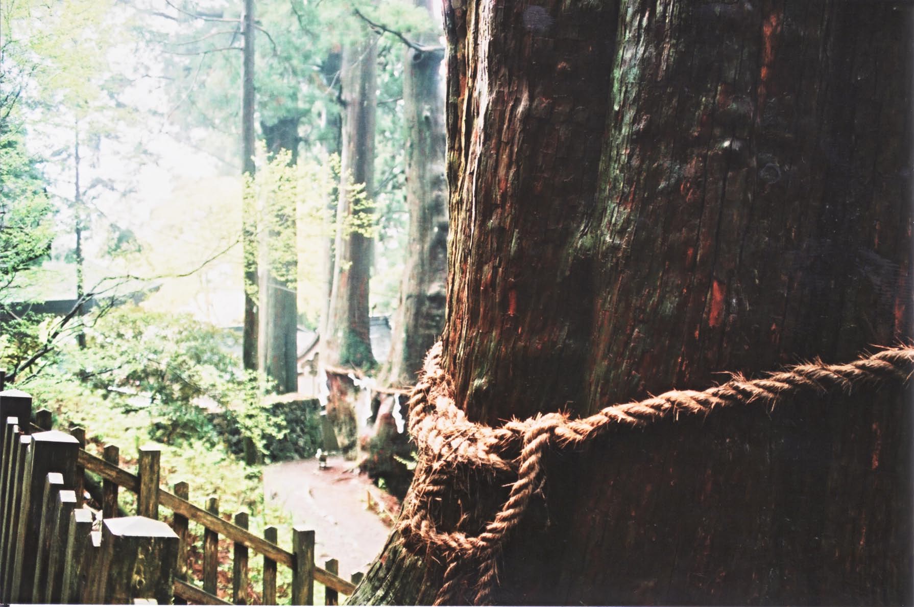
Along the camera's viewing axis, how much farther is the wooden handrail @ (209,520) than point (486,155)? Give it in cm. No need to be exact.
87 centimeters.
For this photo, is point (655,223) or point (215,388) closer to the camera?
Point (655,223).
Checking: how far is the fence post cap @ (138,528) from my camera right now? Give it in cm. No need to be exact.
197 centimeters.
I'd like the distance from the camera to point (137,227). Give it in cm. No need to be exact.
340 centimeters.
